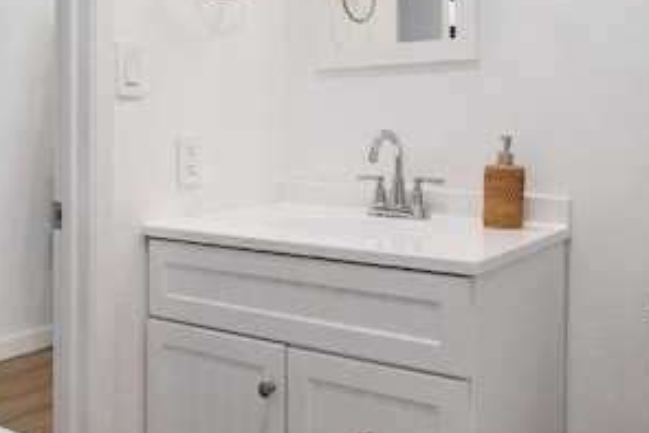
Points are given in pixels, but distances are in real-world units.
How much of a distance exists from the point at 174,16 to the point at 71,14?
25cm

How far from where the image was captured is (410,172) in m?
1.83

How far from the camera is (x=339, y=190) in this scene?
195 centimetres

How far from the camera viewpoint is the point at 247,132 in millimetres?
1935

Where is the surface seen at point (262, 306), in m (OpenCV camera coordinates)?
(-0.12, 0.17, 1.49)

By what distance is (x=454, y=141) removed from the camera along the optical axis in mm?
1766

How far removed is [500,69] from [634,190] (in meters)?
0.41

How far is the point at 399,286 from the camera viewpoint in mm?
1298

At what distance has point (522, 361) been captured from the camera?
1.42 m

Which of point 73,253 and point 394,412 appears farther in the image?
point 73,253

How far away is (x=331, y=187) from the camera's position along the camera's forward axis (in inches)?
77.4

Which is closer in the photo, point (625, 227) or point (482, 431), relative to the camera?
point (482, 431)

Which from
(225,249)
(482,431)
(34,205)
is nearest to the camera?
(482,431)

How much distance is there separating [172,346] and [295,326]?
0.35 meters

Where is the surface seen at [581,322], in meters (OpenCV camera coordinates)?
(0.57, 0.23, 1.61)

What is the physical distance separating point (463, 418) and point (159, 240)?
76 centimetres

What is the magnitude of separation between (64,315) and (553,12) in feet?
4.07

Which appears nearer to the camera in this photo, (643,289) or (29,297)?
(643,289)

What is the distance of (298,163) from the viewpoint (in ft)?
6.69

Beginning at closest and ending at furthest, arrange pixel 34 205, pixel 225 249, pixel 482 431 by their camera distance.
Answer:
pixel 482 431, pixel 225 249, pixel 34 205

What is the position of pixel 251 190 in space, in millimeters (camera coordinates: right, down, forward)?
(-188, -74, 1965)

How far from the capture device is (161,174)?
5.58 feet

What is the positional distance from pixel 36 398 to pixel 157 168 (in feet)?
5.87
